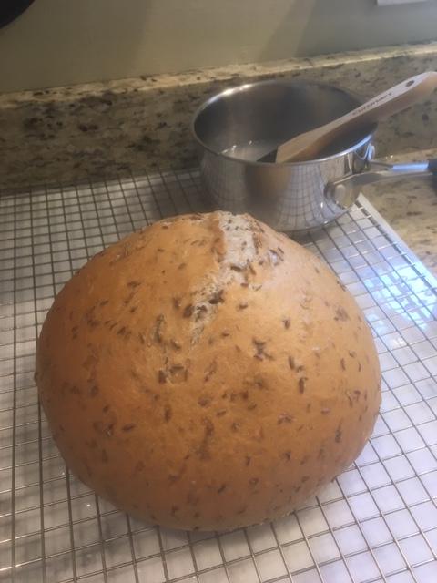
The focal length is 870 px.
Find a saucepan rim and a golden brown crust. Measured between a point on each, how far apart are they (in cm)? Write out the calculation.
Saucepan rim: at (278, 83), depth ≈ 79.7 cm
Golden brown crust: at (206, 373), depth ≈ 54.3 cm
Gap across the image ≈ 24.9 cm
Depth gap = 79.7 − 54.3 = 25.4 cm
Distance = √(gap across the image² + depth gap²) = √(24.9² + 25.4²) = 35.6 cm
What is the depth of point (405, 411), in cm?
64.9
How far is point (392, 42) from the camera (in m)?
0.839
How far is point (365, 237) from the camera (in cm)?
78.1
